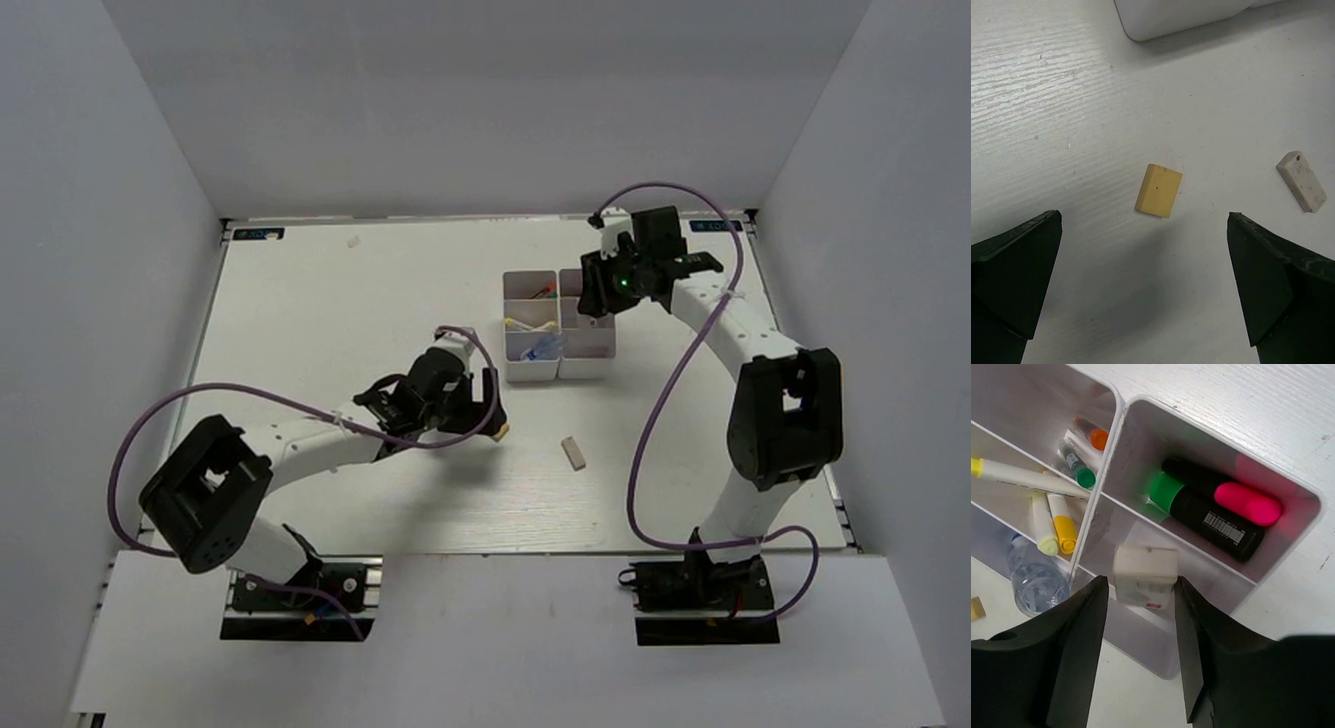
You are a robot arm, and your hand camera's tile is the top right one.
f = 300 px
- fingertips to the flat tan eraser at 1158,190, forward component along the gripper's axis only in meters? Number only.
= 0.040
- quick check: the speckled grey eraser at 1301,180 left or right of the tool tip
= right
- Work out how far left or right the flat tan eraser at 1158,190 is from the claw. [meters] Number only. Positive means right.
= 0.009
